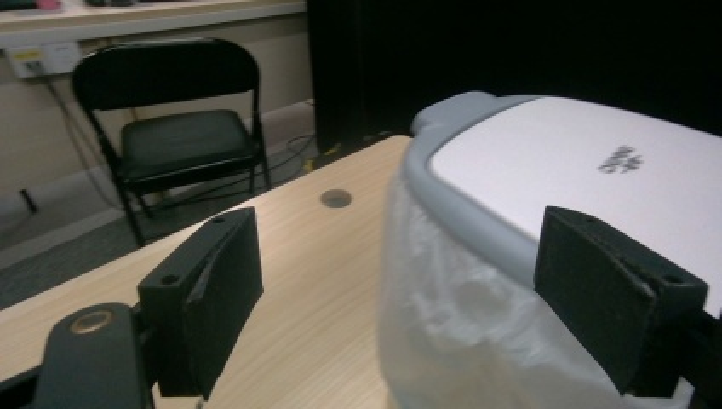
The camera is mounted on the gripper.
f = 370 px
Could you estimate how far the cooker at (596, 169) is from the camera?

183mm

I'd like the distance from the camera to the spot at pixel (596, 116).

234mm

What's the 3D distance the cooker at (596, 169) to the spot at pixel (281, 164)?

1877mm

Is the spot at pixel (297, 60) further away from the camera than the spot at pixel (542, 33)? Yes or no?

yes

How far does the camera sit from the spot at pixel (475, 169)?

176mm

